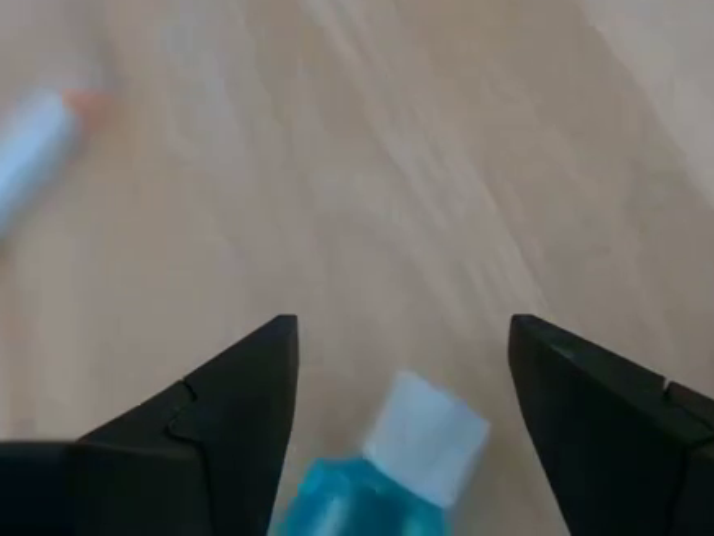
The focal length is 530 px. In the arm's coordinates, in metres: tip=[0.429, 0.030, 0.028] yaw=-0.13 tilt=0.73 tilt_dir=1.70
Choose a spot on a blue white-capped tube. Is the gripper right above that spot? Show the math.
Blue white-capped tube: pixel (389, 463)
Where the gripper would land: (415, 350)
Error right in the image ~ -0.007 m
Error up in the image ~ -0.026 m
Image right, in the arm's axes = (cos(yaw), sin(yaw)) = (cos(-0.13), sin(-0.13)) = (0.992, -0.130)
Image up, in the arm's axes = (-sin(yaw), cos(yaw)) = (0.130, 0.992)
Move = error right * image right + error up * image up = -0.007 * (0.992, -0.130) + (-0.026) * (0.130, 0.992) = (-0.010, -0.025) m
New position = tip + move = (0.429, 0.030) + (-0.010, -0.025) = (0.419, 0.005) m
Length of the move = sqrt((-0.010)**2 + (-0.025)**2) = 0.027 m
Lined up (within 0.02 m)? 0.027 >= 0.02, so no
